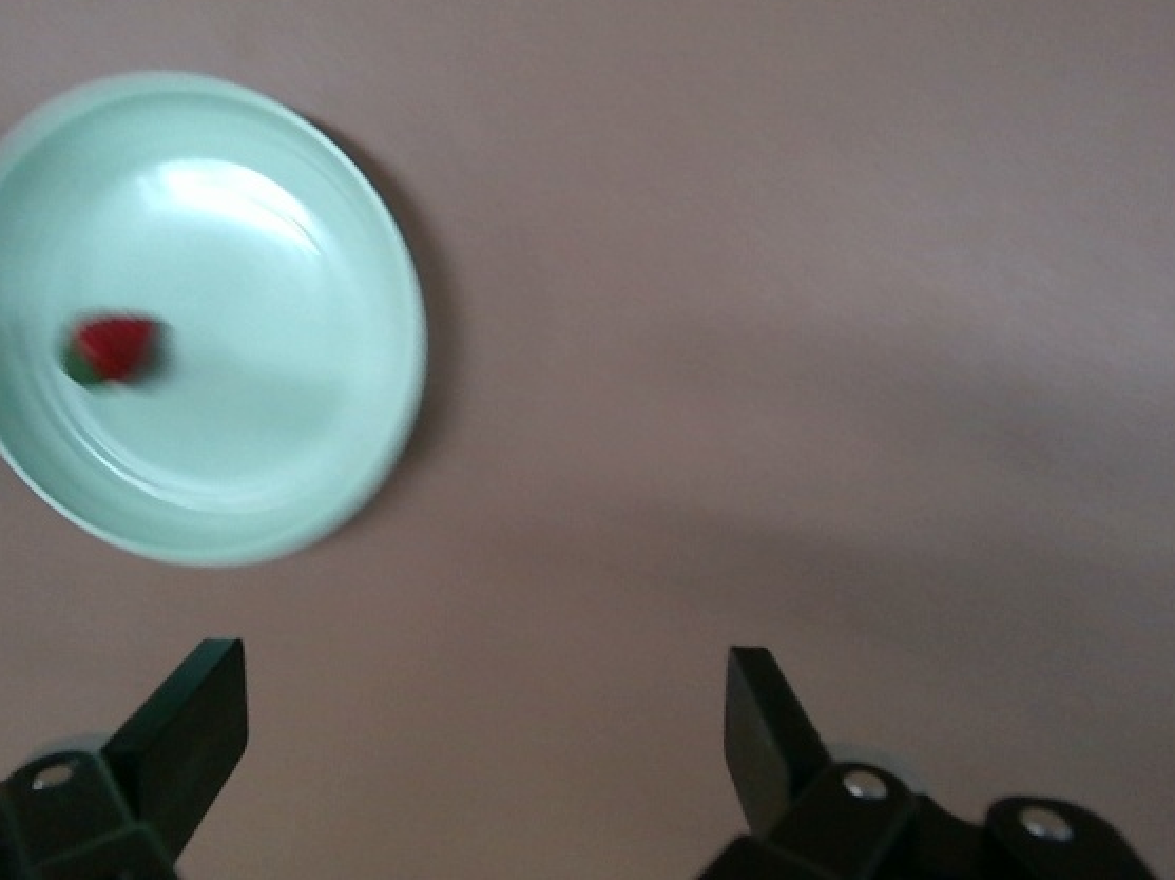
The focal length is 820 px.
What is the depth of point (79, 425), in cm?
35.9
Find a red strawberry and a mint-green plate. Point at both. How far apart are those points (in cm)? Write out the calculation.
Red strawberry: at (112, 347), depth ≈ 33.8 cm
Mint-green plate: at (178, 199), depth ≈ 34.4 cm
Difference in the image plane ≈ 6.7 cm
Depth difference = 34.4 - 33.8 = 0.6 cm
Straight-line distance = sqrt(difference in the image plane^2 + depth difference^2) = sqrt(6.7^2 + 0.6^2) = 6.7 cm
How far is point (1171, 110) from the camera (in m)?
0.320
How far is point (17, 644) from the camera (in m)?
0.391
